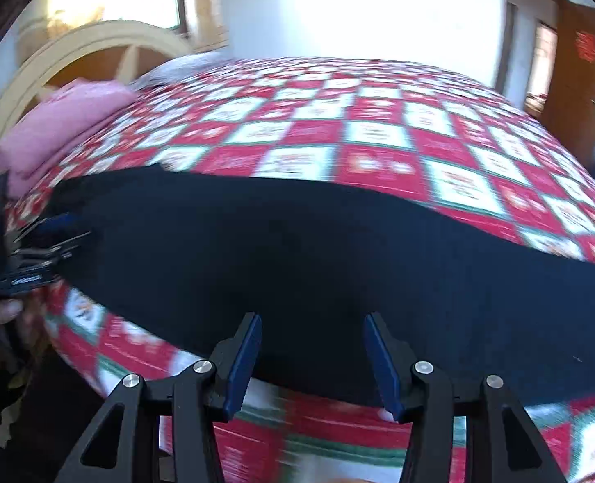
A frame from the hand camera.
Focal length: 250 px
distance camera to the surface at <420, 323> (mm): 132
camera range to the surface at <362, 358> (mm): 128
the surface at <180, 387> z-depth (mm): 62
